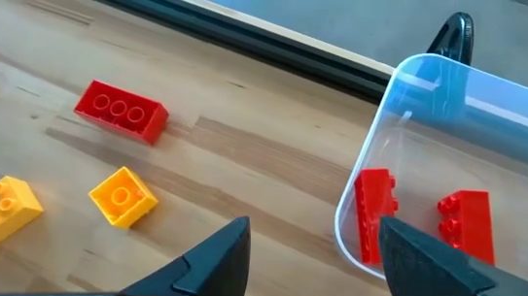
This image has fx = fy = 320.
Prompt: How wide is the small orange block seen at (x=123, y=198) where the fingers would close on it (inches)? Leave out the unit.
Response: 1.4

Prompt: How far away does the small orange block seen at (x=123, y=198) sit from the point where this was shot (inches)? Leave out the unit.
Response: 9.2

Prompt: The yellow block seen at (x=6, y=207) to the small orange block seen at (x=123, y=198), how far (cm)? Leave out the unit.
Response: 8.4

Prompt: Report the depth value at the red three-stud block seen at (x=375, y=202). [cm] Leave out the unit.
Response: 21.5

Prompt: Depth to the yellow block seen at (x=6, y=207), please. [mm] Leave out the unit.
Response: 228

